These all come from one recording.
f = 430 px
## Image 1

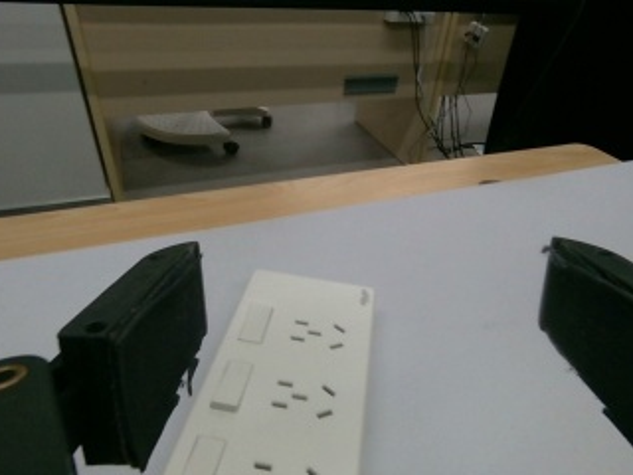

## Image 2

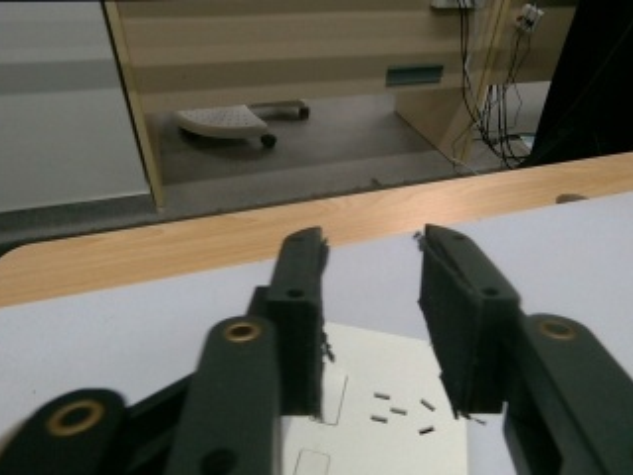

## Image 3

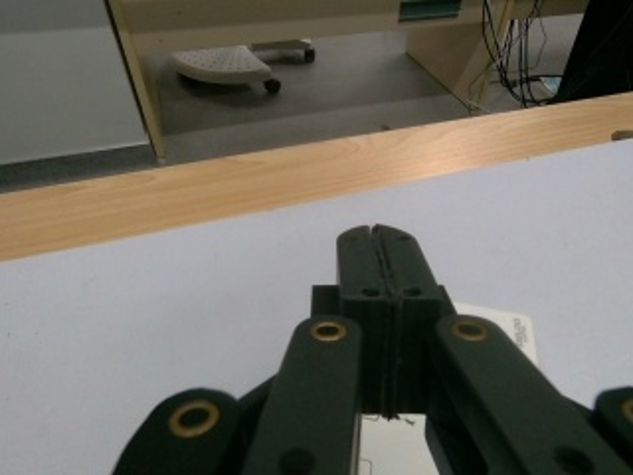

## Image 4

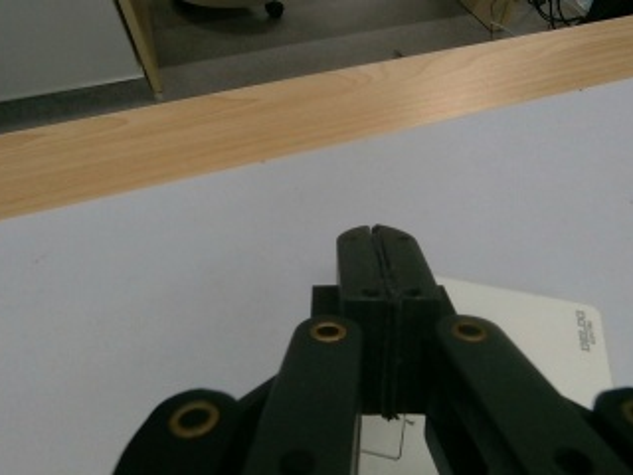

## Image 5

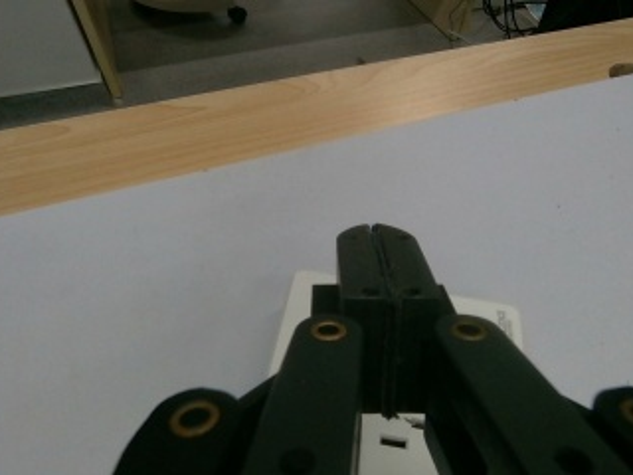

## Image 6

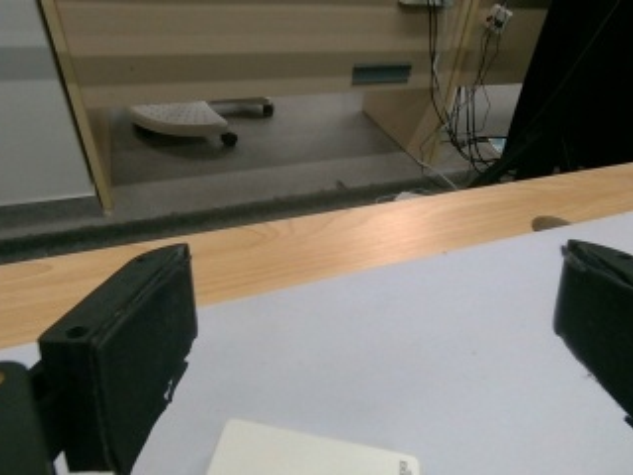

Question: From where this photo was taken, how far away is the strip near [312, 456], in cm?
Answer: Seen from the camera, the strip near [312, 456] lies at a depth of 17.6 centimetres.

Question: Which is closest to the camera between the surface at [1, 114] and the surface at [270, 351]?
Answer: Weighing the surface at [1, 114] against the surface at [270, 351] for camera distance, the nearer is the surface at [270, 351].

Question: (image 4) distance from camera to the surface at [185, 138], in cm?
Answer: The distance between the lens and the surface at [185, 138] is 27.0 centimetres.

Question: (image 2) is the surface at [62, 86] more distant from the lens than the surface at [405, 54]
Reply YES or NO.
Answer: NO.

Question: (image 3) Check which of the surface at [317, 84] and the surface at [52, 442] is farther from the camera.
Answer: Between the surface at [317, 84] and the surface at [52, 442], the object deeper in the scene is the surface at [317, 84].

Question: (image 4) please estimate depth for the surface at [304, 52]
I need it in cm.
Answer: The depth of the surface at [304, 52] is 141.7 centimetres.

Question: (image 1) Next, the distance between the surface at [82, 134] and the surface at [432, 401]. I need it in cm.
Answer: The vector from the surface at [82, 134] to the surface at [432, 401] has a length of 131.0 centimetres.

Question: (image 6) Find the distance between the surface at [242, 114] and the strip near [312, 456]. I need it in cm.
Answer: The 3D distance between the surface at [242, 114] and the strip near [312, 456] comes to 192.2 centimetres.

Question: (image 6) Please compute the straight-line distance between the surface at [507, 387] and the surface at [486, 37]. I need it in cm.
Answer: The surface at [507, 387] and the surface at [486, 37] sit about 144.9 centimetres from each other.

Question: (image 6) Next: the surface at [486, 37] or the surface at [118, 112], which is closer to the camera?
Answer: Between the surface at [486, 37] and the surface at [118, 112], the lens is nearest to the surface at [486, 37].

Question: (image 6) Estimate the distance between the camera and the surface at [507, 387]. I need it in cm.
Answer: As far as I can tell, the surface at [507, 387] is 23.7 centimetres from the camera.

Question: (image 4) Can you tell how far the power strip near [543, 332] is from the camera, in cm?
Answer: Along the camera's viewing axis, the power strip near [543, 332] is 14.1 centimetres out.

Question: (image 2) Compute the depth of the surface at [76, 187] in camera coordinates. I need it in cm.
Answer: The surface at [76, 187] appears at a camera distance of 131.5 centimetres.

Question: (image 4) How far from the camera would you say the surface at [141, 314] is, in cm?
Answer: From where the picture was taken, the surface at [141, 314] is about 17.6 centimetres away.

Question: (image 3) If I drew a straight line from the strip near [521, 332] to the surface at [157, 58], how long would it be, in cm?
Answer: The actual distance between the strip near [521, 332] and the surface at [157, 58] is close to 205.0 centimetres.

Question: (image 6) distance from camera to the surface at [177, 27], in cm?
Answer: Along the camera's viewing axis, the surface at [177, 27] is 109.2 centimetres out.

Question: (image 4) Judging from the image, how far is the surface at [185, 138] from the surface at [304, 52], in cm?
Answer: The segment joining the surface at [185, 138] and the surface at [304, 52] has a length of 127.2 centimetres.

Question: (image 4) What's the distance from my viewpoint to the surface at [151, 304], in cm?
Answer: The z-distance from the camera to the surface at [151, 304] is 17.8 centimetres.

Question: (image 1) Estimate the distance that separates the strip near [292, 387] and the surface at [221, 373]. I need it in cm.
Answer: The actual distance between the strip near [292, 387] and the surface at [221, 373] is close to 3.9 centimetres.

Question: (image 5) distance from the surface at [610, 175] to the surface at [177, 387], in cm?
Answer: Measured in 3D, the distance from the surface at [610, 175] to the surface at [177, 387] is 24.7 centimetres.

